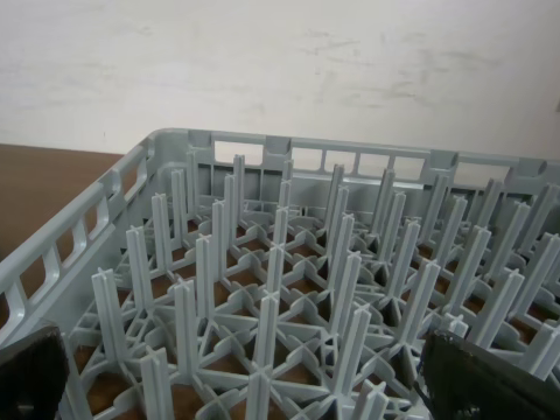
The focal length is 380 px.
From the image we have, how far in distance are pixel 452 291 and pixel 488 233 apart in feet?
0.22

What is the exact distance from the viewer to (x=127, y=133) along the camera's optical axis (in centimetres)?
61.6

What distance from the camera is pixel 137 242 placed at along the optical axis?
27.1 cm

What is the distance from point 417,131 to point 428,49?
0.12 meters

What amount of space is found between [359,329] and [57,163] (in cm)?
55.7

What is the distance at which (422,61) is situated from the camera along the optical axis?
0.54m

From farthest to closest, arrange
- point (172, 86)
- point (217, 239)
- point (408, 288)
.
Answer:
point (172, 86), point (408, 288), point (217, 239)

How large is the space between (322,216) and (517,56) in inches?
13.67

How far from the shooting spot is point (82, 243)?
0.967 feet

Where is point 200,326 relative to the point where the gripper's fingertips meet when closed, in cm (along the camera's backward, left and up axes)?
(-20.2, 5.5, -5.8)

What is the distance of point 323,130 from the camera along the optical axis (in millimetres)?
596

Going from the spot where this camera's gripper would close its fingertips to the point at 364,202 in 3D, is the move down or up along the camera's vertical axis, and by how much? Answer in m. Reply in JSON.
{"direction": "up", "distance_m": 0.044}

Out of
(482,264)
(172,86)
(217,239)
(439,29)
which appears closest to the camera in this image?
(217,239)

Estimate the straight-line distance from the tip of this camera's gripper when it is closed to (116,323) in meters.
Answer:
0.18

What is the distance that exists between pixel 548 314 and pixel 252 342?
271 mm

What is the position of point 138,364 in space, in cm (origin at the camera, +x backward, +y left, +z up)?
(-26.0, 10.1, -11.0)

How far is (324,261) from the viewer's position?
39.6 centimetres

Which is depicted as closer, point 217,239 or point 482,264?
point 217,239

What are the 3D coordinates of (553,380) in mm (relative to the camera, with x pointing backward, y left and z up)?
(-288, -195, -122)

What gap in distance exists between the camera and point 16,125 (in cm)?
61.9

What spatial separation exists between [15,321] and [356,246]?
1.089 feet

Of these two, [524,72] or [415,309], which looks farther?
[524,72]

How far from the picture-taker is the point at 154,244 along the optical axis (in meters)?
0.38

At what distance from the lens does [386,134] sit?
0.59 metres

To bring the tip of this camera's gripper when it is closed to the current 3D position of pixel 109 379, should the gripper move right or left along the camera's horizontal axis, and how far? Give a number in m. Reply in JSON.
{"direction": "left", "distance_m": 0.114}

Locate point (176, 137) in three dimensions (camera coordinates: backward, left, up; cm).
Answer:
(-44.3, 12.4, 8.7)

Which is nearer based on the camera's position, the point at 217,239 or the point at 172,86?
the point at 217,239
